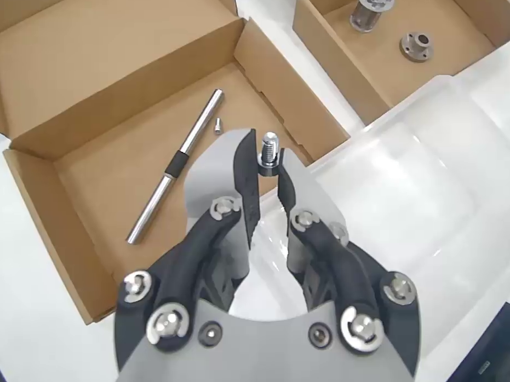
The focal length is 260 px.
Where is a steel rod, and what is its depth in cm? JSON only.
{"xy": [181, 166], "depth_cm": 33.5}
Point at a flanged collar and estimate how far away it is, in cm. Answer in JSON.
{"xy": [417, 45], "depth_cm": 39.8}
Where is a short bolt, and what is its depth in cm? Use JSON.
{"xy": [270, 149], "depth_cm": 12.8}
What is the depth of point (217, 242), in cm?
8.5
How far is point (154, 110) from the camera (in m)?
0.363
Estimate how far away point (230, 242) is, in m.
0.090
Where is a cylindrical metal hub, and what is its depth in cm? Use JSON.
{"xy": [373, 5], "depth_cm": 37.3}
